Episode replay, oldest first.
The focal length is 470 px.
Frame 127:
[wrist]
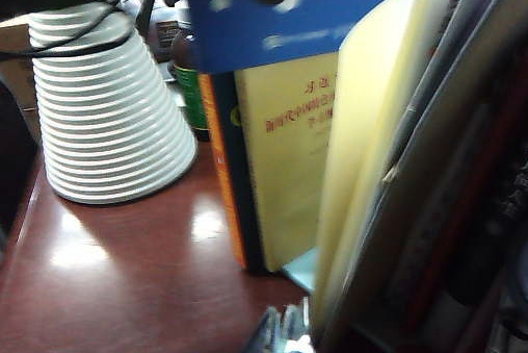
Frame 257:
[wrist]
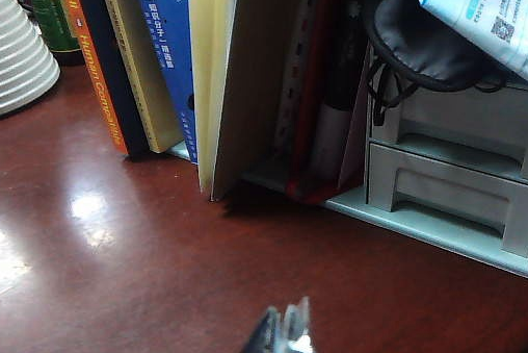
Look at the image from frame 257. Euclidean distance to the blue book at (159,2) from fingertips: 29 centimeters.
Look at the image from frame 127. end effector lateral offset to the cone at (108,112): 22 centimeters to the left.
